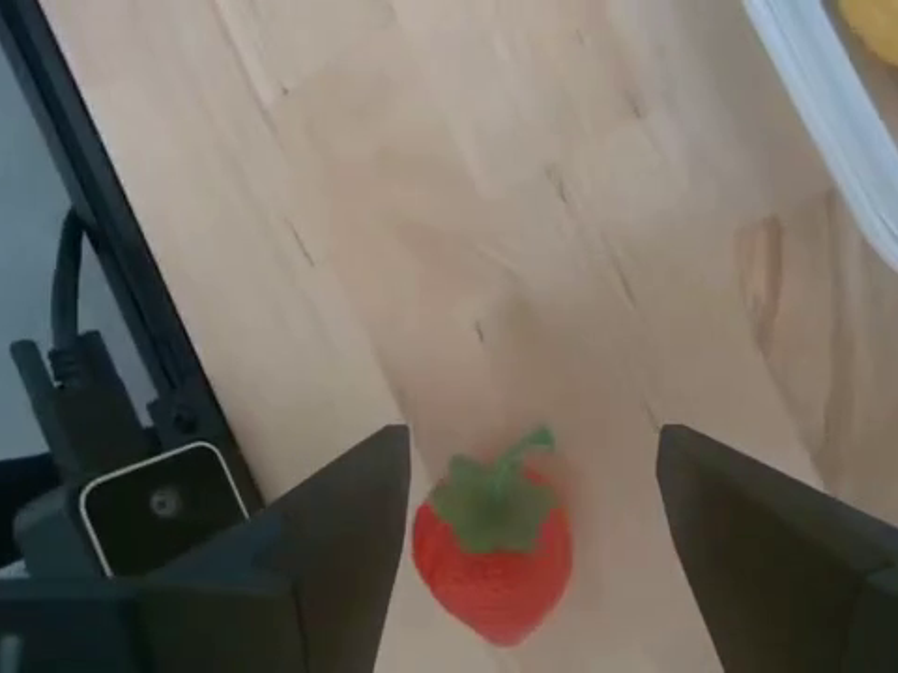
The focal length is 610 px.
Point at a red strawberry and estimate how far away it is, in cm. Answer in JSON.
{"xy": [492, 541], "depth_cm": 14.1}
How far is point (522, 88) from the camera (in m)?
0.145
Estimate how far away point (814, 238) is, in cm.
13.1
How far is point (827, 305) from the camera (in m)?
0.132
